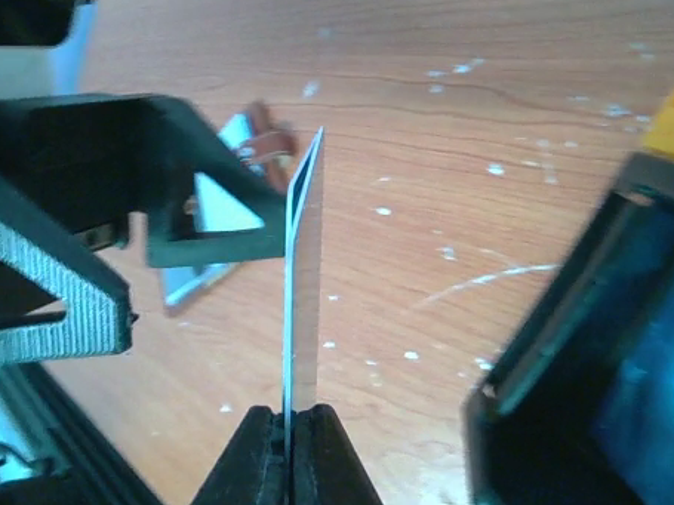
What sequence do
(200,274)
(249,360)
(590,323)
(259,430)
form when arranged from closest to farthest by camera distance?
(259,430) < (590,323) < (249,360) < (200,274)

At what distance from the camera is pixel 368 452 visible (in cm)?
31.6

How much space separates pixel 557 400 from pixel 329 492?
19.5 centimetres

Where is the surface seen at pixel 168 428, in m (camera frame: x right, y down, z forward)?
(-0.132, 0.138, 0.448)

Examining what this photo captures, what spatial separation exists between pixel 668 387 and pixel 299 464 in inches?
7.43

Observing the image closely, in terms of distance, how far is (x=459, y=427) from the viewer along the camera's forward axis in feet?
0.924

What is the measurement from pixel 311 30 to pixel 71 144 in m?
0.245

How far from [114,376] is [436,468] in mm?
340

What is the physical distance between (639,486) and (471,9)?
22.9 centimetres

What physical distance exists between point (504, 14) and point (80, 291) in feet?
0.818

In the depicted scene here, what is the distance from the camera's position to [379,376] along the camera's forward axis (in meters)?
0.316

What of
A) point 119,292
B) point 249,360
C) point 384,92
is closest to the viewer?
point 119,292

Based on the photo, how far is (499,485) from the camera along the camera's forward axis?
19.1 cm

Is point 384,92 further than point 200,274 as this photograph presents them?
No

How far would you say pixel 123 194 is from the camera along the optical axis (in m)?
0.209

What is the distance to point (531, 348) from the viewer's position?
8.88 inches

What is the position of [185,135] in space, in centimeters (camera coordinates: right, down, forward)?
(-5.2, -4.0, 19.5)

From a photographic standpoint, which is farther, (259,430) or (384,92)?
(384,92)

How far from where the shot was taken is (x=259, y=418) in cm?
8.4

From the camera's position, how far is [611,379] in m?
0.231

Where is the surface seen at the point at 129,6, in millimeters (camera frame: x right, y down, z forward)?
(-223, -265, 596)

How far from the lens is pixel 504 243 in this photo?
0.276 meters

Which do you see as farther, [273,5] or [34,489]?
[34,489]
